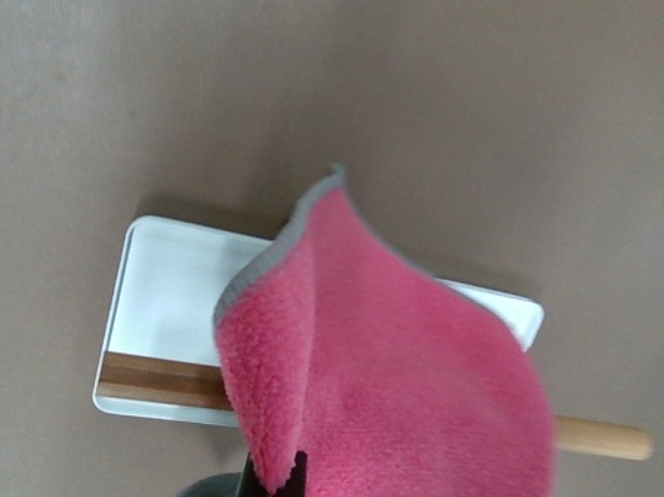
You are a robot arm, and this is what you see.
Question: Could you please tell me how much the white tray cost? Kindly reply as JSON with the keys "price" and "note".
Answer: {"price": null, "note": "The price can't be determined from the photo."}

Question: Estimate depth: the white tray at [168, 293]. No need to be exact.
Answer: 27cm

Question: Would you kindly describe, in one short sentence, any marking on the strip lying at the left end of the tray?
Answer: It has a brown wood-like grain running along its length.

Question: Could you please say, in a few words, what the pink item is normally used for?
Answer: Wiping and drying surfaces

